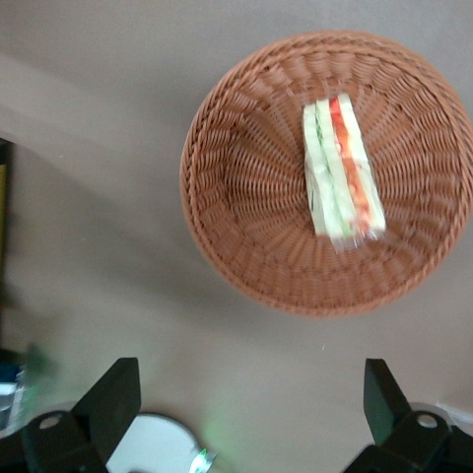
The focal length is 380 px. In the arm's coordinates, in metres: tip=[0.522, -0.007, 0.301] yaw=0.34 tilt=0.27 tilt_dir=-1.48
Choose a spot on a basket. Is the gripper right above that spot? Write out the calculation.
Basket: pixel (242, 165)
Spot straight below the gripper: (288, 180)
Offset right in the picture: about -0.050 m
Offset up in the picture: about 0.018 m
Picture right, in the arm's axes = (cos(yaw), sin(yaw)) = (cos(0.34), sin(0.34)) = (0.943, 0.333)
Picture up, in the arm's axes = (-sin(yaw), cos(yaw)) = (-0.333, 0.943)
Move = offset right * picture right + offset up * picture up = -0.050 * (0.943, 0.333) + 0.018 * (-0.333, 0.943) = (-0.053, 0.000) m
Target = tip + move = (0.522, -0.007) + (-0.053, 0.000) = (0.469, -0.007) m
Distance to move = sqrt((-0.053)^2 + 0.000^2) = 0.053 m
Lined up (within 0.02 m)? 0.053 >= 0.02, so no
